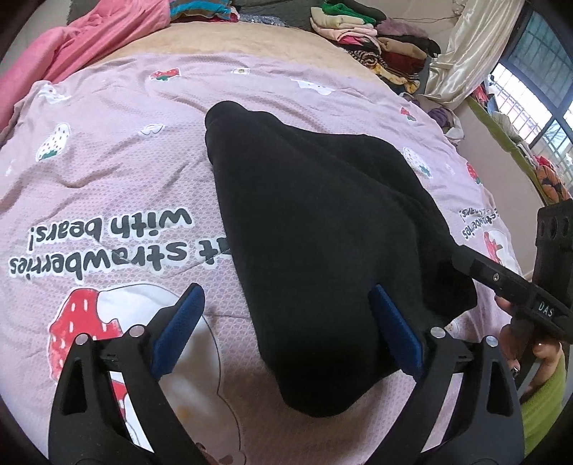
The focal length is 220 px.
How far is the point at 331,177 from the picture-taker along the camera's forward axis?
0.160 meters

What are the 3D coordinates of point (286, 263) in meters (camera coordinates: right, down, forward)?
(0.000, 0.020, 0.121)

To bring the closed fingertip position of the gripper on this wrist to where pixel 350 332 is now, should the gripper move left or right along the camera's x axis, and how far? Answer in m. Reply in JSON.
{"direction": "right", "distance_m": 0.034}

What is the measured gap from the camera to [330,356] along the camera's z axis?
98 mm

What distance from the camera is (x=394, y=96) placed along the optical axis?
1.782 ft

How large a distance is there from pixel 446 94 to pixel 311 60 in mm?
1252

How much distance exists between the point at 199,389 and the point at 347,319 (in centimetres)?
10.3

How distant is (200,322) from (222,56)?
0.500 metres

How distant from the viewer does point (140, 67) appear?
0.286 m

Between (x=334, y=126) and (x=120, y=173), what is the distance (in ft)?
0.943

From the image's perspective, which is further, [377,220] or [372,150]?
[372,150]

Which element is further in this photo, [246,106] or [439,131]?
[439,131]

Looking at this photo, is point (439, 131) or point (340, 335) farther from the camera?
point (439, 131)

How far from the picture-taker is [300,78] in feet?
1.280

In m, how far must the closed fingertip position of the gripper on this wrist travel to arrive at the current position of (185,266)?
0.074

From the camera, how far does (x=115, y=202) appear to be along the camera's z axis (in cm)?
14.8

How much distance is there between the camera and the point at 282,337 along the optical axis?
0.106 m

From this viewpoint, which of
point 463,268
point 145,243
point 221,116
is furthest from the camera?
point 221,116

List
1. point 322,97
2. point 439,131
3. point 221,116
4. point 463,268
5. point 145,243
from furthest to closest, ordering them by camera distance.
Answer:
point 439,131
point 322,97
point 221,116
point 145,243
point 463,268

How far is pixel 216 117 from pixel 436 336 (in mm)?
221

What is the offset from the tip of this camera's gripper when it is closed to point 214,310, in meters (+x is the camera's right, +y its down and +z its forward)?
(-0.048, 0.021, 0.006)

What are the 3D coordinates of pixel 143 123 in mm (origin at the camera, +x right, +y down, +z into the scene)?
(-172, -126, 203)

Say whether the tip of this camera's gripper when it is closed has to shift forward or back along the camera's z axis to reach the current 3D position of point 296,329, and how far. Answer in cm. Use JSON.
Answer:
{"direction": "back", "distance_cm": 2.5}

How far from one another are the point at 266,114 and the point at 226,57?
33.5cm

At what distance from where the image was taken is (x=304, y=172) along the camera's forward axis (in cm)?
15.3

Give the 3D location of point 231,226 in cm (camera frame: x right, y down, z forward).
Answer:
(-3.5, -0.1, 13.9)

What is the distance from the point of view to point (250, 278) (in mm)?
124
